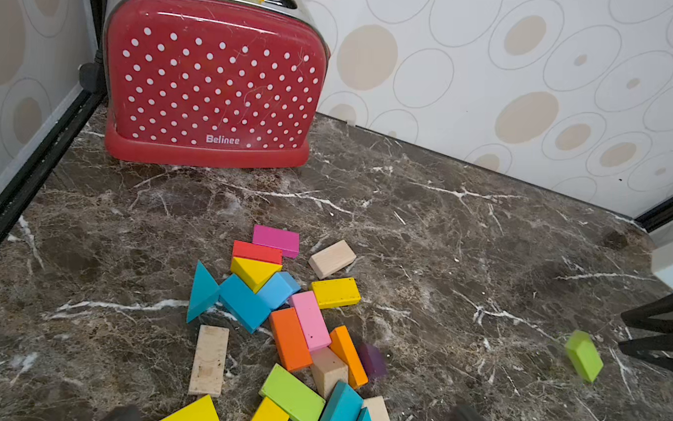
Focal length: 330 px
distance between the marble at pixel (248, 353) and the surface at (407, 310): 8.6 inches.
the marble at pixel (248, 353) depth value: 13.0 inches.
d(the surface at (381, 417), the surface at (418, 245)): 9.9 inches.
